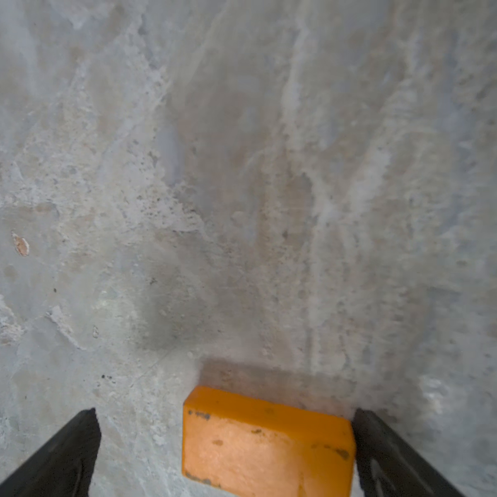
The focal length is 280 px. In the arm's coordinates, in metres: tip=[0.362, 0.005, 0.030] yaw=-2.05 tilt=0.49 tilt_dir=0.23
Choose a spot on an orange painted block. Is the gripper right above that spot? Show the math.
Orange painted block: pixel (258, 447)
Going straight down, the gripper lands at: (221, 423)
Offset right in the picture ≈ 0.012 m
Offset up in the picture ≈ -0.005 m
Picture right, in the arm's axes = (cos(yaw), sin(yaw)) = (cos(-2.05), sin(-2.05)) = (-0.461, -0.887)
Picture up, in the arm's axes = (-sin(yaw), cos(yaw)) = (0.887, -0.461)
Move = offset right × picture right + offset up × picture up = 0.012 × (-0.461, -0.887) + (-0.005) × (0.887, -0.461) = (-0.010, -0.008) m
Goal = tip + move = (0.362, 0.005) + (-0.010, -0.008) = (0.352, -0.003) m
Distance to move = √((-0.010)² + (-0.008)²) = 0.013 m
Lined up (within 0.02 m)? 0.013 < 0.02, so yes
